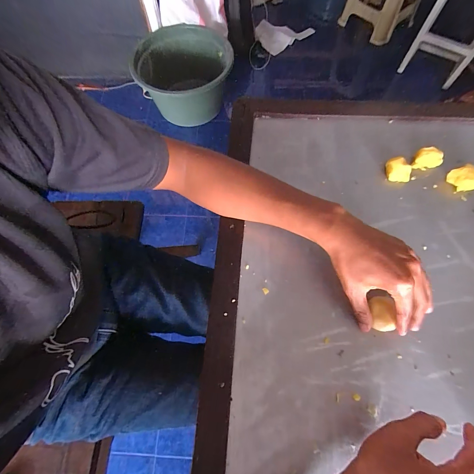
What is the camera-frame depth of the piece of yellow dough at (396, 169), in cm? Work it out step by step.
Edges: (385, 169), (412, 169)
Real size parallel to the image plane ~ 4.1 cm
Apparent size = 412 - 385 = 27 px
Focal length ~ 250 px
Depth = focal length * real size / apparent size = 250 * 4.1 / 27 = 38.0 cm
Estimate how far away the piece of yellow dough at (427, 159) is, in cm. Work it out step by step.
Edges: (413, 158), (443, 158)
Real size parallel to the image plane ~ 4.6 cm
Apparent size = 443 - 413 = 30 px
Depth = focal length * real size / apparent size = 250 * 4.6 / 30 = 38.3 cm
